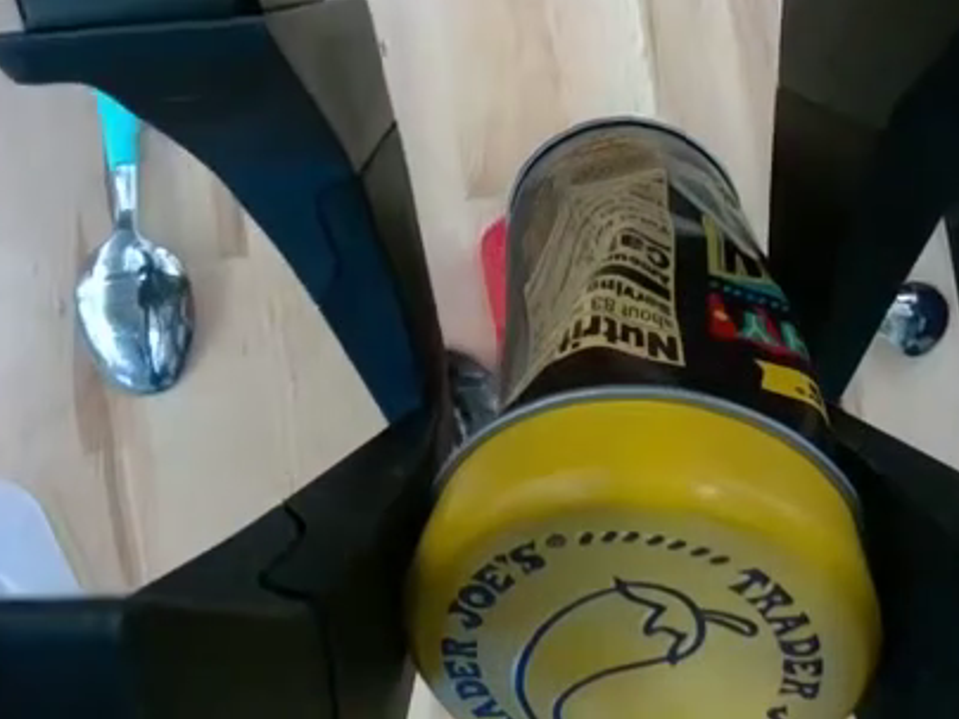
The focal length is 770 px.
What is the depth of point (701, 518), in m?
0.066
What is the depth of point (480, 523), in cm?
7.0
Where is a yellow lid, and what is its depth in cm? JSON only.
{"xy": [642, 582], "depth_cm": 7.0}
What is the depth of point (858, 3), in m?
0.101
